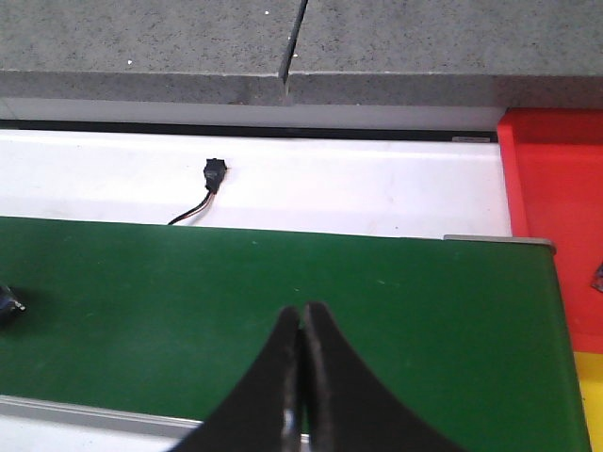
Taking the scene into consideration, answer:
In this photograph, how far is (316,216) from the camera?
18.42 inches

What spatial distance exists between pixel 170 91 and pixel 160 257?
209 millimetres

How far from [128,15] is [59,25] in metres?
0.084

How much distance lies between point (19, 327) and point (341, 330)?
24.1 cm

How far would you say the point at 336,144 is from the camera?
52.5cm

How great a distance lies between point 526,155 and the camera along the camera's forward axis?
0.482 meters

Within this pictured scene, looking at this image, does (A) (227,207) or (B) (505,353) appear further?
(A) (227,207)

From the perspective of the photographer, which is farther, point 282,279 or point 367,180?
point 367,180

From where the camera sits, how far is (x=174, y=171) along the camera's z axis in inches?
20.76

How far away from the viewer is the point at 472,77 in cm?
42.9

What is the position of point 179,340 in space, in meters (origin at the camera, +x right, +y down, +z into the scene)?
(-0.085, 0.089, 0.331)

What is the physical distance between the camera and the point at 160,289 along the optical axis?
0.357m

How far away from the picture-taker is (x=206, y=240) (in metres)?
0.378

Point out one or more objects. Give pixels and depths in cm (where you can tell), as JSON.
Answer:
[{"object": "cable", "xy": [214, 174]}, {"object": "yellow tray", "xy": [595, 414], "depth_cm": 33.6}, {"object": "red tray", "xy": [556, 216], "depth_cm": 43.6}]

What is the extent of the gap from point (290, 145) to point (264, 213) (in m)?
0.099

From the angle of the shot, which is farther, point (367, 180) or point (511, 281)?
point (367, 180)

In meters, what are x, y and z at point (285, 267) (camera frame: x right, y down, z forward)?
(-0.009, 0.040, 0.355)

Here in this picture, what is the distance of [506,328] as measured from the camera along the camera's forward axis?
0.311m
